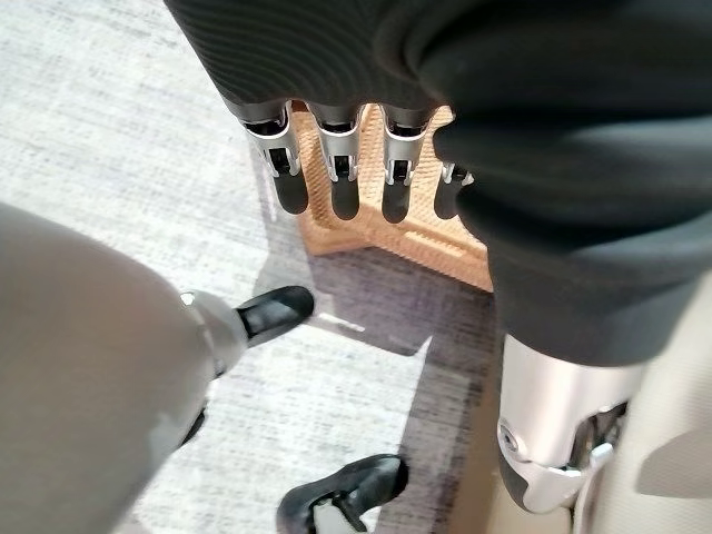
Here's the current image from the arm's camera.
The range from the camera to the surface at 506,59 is 52 millimetres.
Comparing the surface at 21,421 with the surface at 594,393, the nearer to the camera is the surface at 594,393.
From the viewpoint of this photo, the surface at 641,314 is 67 millimetres away.
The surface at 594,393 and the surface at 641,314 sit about 25 millimetres from each other.
